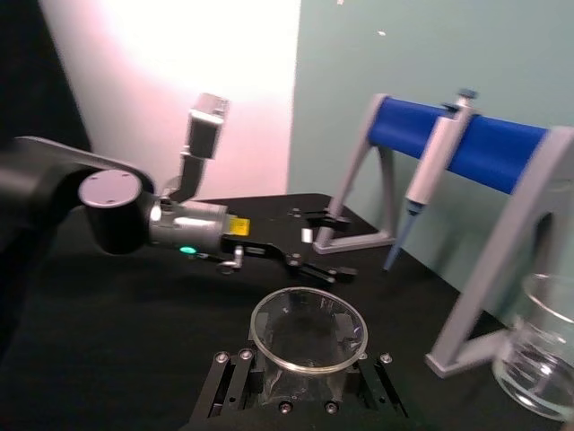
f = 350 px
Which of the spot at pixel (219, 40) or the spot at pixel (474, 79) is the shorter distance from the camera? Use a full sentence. Of the spot at pixel (219, 40) and the spot at pixel (474, 79), the shallower in depth is the spot at pixel (474, 79).
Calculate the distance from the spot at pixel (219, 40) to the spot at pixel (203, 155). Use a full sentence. The spot at pixel (219, 40) and the spot at pixel (203, 155) are 77.1 centimetres apart.
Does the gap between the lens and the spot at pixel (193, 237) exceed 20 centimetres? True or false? true
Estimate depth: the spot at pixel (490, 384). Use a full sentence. In camera coordinates, the spot at pixel (490, 384) has a depth of 38.4 centimetres.
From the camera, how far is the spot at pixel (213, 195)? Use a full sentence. The spot at pixel (213, 195) appears at a camera distance of 113.5 centimetres.
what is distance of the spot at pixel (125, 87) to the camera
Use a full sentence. From the look of it, the spot at pixel (125, 87) is 92.9 centimetres from the camera.
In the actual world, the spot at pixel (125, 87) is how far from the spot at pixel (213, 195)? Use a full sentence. The spot at pixel (125, 87) and the spot at pixel (213, 195) sit about 39.3 centimetres from each other.
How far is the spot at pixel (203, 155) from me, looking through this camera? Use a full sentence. In this image, the depth of the spot at pixel (203, 155) is roughly 30.3 centimetres.
